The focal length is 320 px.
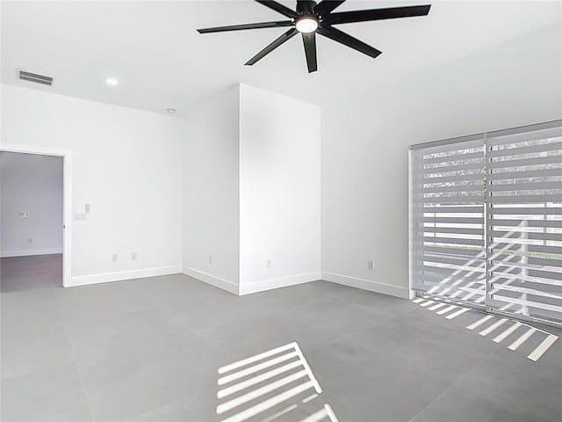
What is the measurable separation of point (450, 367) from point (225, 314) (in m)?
2.26

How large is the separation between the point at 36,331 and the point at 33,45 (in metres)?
2.98

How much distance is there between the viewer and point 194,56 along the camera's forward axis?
367cm

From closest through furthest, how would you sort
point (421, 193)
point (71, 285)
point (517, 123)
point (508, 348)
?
point (508, 348)
point (517, 123)
point (421, 193)
point (71, 285)

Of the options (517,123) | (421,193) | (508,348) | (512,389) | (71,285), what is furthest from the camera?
(71,285)

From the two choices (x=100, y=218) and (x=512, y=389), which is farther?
(x=100, y=218)

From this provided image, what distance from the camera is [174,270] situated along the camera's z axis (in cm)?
598

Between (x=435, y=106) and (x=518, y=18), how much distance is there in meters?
1.15

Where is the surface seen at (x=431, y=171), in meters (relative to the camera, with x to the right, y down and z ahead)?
(1.90, -0.49, 4.02)

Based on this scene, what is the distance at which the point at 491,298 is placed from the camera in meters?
3.52

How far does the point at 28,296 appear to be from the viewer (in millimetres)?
4379

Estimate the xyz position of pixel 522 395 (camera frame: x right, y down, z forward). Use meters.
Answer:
(1.53, 1.17, 2.03)

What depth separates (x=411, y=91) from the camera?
13.9 feet

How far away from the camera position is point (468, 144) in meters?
3.70

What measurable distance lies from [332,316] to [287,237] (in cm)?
173

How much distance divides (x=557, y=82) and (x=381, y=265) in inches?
109

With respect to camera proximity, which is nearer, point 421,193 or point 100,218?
point 421,193

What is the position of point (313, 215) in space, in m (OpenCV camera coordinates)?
(0.54, 0.08, 5.39)

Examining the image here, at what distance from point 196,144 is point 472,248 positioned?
14.7ft

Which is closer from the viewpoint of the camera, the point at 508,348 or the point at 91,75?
the point at 508,348

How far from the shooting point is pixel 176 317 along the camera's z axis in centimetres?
350

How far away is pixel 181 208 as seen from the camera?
20.1 feet

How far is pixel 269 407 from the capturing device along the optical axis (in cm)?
190
